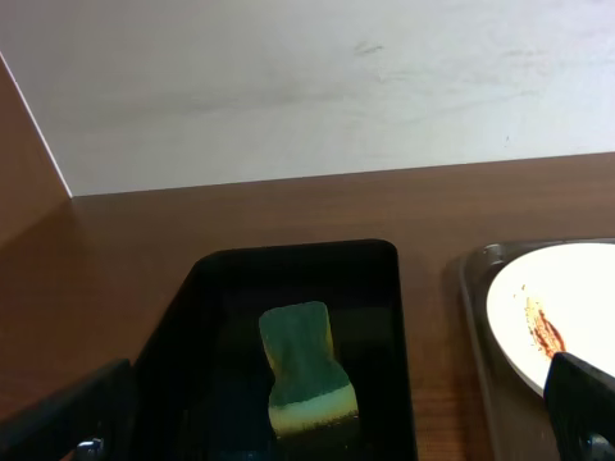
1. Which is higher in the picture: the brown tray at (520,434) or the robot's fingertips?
the robot's fingertips
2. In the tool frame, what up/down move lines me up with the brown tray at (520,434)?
14.3 cm down
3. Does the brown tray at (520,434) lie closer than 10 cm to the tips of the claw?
no
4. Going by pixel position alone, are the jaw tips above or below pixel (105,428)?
above
